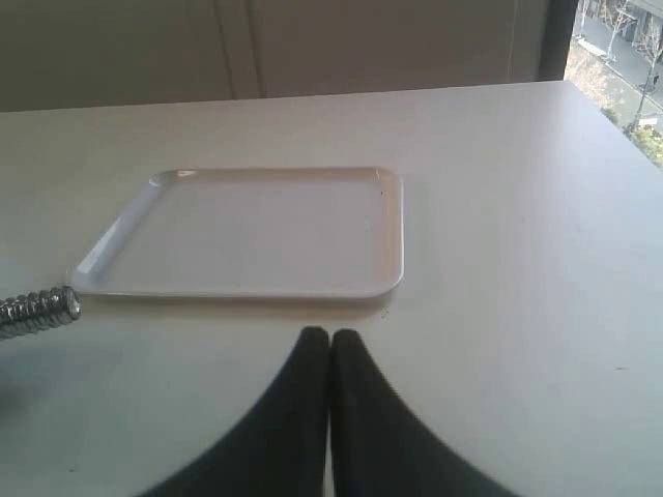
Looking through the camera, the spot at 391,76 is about 74 cm away.
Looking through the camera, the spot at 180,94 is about 76 cm away.
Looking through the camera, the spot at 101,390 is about 33 cm away.
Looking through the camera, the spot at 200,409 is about 32 cm away.
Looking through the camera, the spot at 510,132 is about 58 cm away.
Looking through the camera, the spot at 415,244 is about 43 cm away.
